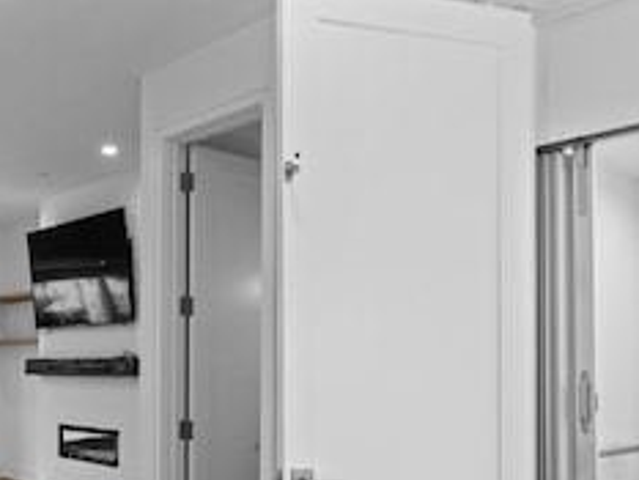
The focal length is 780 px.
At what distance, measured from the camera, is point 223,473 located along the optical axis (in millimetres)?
4139

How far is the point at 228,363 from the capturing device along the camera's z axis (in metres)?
4.26

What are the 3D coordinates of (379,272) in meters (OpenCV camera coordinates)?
(0.17, 0.11, 2.50)

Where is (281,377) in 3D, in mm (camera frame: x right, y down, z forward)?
(-122, 408, 2284)

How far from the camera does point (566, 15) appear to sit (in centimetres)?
294

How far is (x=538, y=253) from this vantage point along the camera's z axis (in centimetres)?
291

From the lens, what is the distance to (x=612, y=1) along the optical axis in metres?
2.85

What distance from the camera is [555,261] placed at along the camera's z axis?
289 centimetres

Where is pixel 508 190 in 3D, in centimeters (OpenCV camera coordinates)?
(58, -14, 276)

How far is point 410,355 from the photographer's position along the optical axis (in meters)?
2.51

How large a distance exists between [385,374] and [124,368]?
4019mm

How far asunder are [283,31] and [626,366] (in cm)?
250

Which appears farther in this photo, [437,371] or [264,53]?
[264,53]

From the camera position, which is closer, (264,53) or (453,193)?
(453,193)

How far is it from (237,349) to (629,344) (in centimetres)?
192

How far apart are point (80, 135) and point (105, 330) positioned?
1.81 meters

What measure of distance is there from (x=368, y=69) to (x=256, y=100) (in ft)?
4.02

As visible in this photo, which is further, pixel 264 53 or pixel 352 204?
pixel 264 53

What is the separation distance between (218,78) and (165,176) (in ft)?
1.89

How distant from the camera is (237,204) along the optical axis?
4435 millimetres

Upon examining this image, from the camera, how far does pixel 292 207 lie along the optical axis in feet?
7.83
